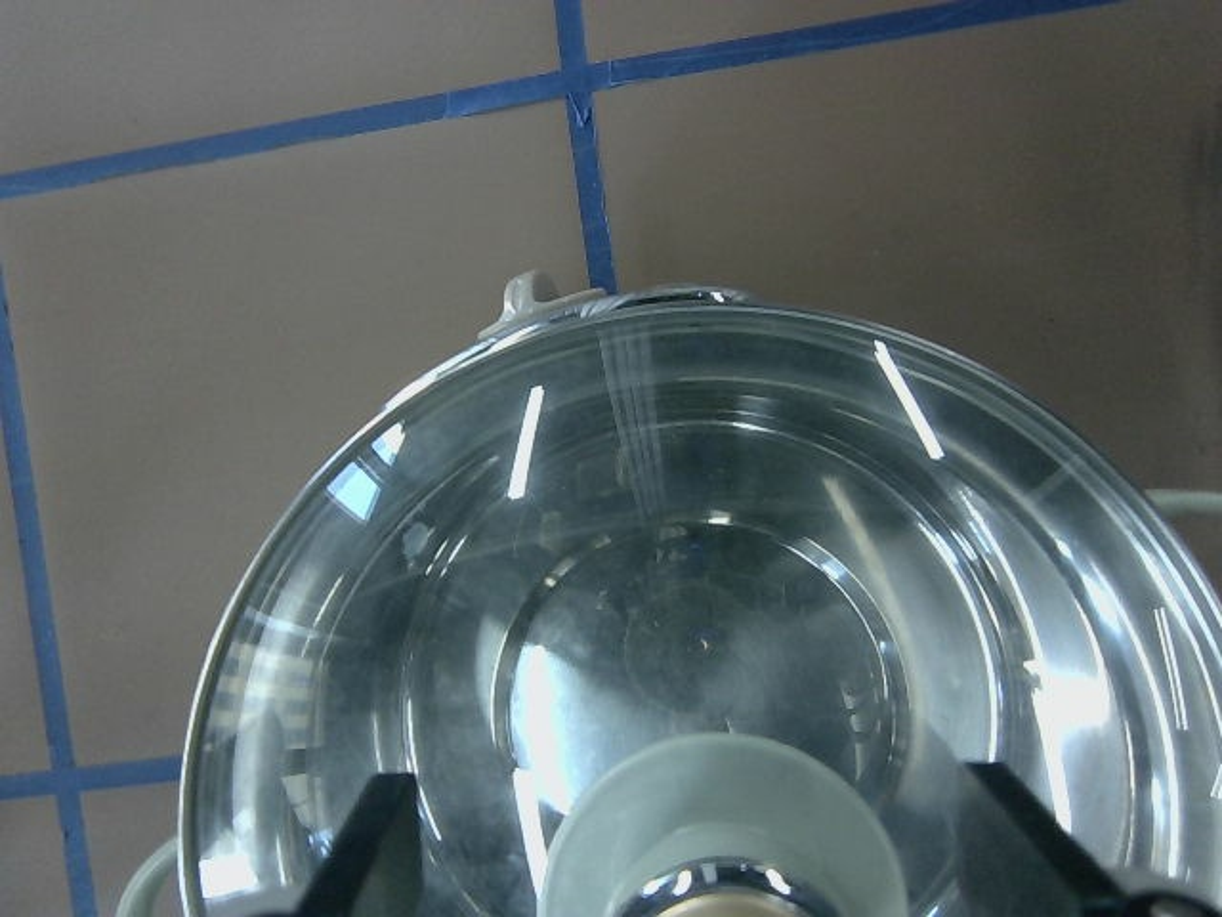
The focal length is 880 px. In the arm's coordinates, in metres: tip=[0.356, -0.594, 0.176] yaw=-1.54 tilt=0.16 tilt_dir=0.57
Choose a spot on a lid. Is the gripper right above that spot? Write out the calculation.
Lid: at (638, 526)
Where the gripper would land: (682, 784)
Offset right in the picture ≈ -0.015 m
Offset up in the picture ≈ 0.042 m
Picture right, in the arm's axes = (cos(yaw), sin(yaw)) = (cos(-1.54), sin(-1.54)) = (0.031, -1.000)
Picture up, in the arm's axes = (-sin(yaw), cos(yaw)) = (1.000, 0.031)
Move = offset right × picture right + offset up × picture up = -0.015 × (0.031, -1.000) + 0.042 × (1.000, 0.031) = (0.042, 0.016) m
Goal = tip + move = (0.356, -0.594) + (0.042, 0.016) = (0.398, -0.578) m
Distance to move = √(0.042² + 0.016²) = 0.045 m
Lined up (within 0.02 m)? 0.045 ≥ 0.02, so no
